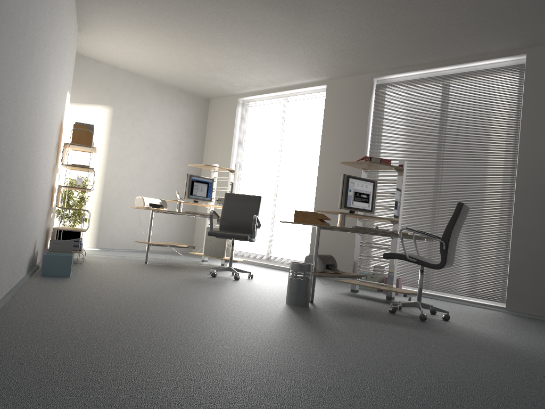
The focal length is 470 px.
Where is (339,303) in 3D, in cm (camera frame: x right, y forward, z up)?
(65, 456, -95)

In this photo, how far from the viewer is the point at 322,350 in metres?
2.68

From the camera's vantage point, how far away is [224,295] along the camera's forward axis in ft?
14.0

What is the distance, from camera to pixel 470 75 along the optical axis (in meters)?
5.84

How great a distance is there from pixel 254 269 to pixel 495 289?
3.33 meters

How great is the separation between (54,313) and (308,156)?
5.30m

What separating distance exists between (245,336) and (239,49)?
4567 millimetres

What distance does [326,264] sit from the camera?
4579 mm

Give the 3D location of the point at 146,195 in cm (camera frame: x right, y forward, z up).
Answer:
(-220, 822, 16)

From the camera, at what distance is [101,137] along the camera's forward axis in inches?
298

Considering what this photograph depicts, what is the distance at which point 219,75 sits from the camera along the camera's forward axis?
7.57m

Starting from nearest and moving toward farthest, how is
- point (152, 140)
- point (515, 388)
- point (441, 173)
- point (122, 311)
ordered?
point (515, 388), point (122, 311), point (441, 173), point (152, 140)

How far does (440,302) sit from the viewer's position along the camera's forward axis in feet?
17.9

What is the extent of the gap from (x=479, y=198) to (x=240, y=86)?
4.33m

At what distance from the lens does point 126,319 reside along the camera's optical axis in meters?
2.92

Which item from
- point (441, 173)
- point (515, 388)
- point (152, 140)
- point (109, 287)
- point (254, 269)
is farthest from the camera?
point (152, 140)

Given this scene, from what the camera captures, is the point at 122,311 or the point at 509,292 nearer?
the point at 122,311

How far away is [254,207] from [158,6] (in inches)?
103

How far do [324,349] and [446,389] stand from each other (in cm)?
72

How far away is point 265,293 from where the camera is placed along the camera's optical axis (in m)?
4.68

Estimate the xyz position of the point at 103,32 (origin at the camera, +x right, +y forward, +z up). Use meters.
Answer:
(-2.24, 6.26, 2.28)

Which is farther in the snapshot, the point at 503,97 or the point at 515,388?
the point at 503,97
